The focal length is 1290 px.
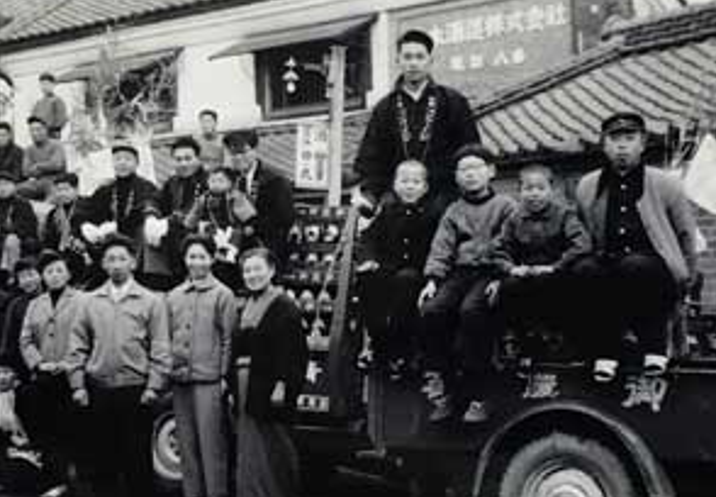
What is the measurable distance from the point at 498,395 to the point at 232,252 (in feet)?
11.2

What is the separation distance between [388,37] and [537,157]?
6587mm

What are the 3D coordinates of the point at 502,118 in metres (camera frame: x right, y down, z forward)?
(1.54, -1.39, 13.76)

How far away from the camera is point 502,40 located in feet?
51.6

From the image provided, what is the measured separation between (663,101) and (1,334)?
6.50 m

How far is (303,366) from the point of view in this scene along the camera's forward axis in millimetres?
8575

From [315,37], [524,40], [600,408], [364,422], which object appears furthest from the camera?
[315,37]

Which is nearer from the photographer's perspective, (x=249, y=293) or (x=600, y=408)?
(x=600, y=408)

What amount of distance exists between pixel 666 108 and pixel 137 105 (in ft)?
37.6

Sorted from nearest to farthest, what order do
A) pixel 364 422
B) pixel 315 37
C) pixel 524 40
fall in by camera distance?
1. pixel 364 422
2. pixel 524 40
3. pixel 315 37

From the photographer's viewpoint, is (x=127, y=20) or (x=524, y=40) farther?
(x=127, y=20)

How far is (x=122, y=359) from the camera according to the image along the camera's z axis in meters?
8.82

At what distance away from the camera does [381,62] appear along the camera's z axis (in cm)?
1863

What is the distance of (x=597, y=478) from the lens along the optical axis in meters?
6.90

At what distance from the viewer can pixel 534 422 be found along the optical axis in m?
7.12

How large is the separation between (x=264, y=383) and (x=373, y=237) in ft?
4.24

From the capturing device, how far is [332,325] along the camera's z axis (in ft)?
28.1

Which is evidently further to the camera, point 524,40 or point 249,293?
point 524,40

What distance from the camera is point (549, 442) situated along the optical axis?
7.04 meters

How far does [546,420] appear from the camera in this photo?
7.08 metres

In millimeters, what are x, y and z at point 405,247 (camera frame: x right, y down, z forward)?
(292, -9, 8004)

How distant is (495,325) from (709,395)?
1236 mm

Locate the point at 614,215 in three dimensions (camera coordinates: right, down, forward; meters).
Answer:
(1.39, -0.18, 7.08)
